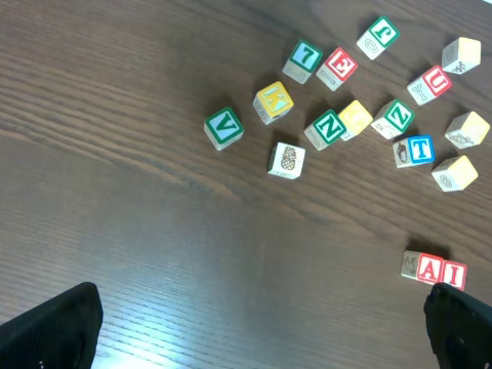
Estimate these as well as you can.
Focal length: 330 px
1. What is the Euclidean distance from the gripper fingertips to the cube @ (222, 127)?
260 mm.
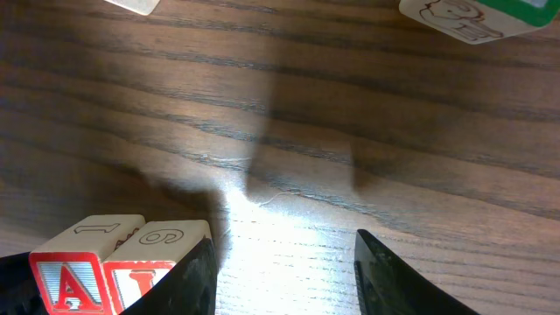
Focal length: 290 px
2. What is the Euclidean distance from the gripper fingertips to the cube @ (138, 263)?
49 mm.
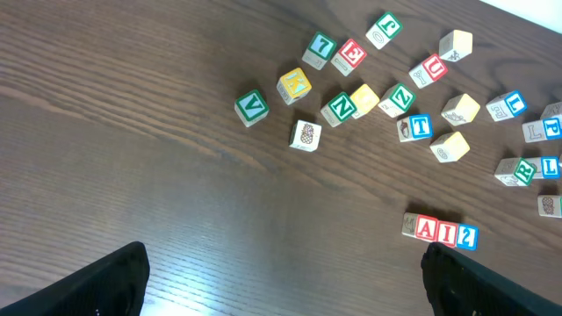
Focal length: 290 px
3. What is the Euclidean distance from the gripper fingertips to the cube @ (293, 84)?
280 mm.
